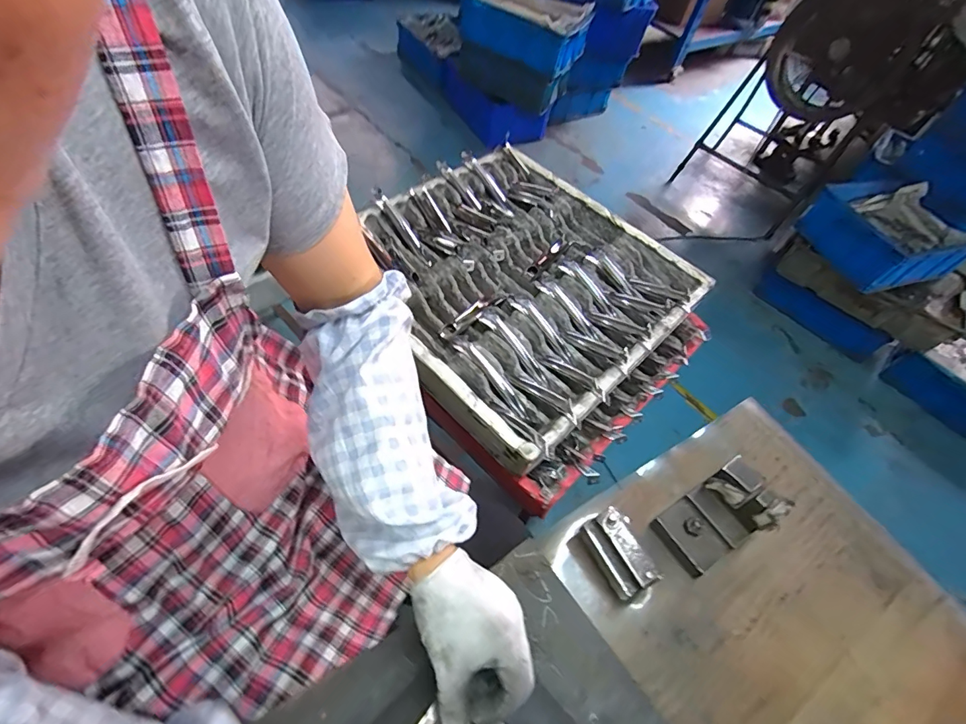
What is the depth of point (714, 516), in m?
0.422
